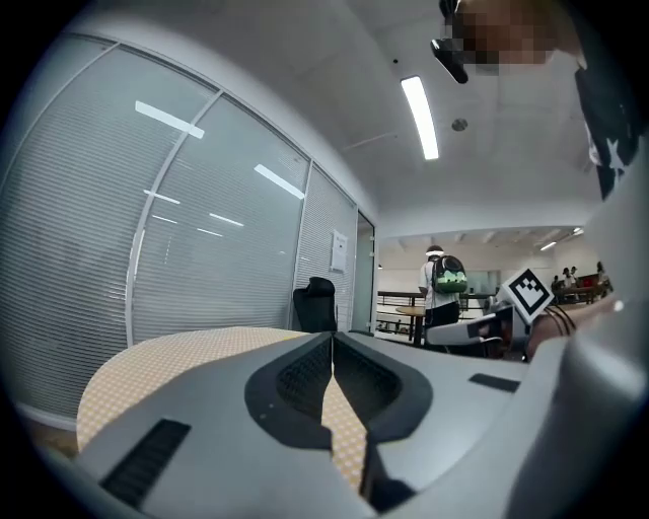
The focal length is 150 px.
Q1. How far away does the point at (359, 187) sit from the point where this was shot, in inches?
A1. 98.7 in

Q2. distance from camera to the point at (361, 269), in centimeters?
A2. 265.6 cm

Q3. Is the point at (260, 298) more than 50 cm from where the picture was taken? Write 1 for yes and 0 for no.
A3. 1

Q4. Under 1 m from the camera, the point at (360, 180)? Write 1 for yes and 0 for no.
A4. 0

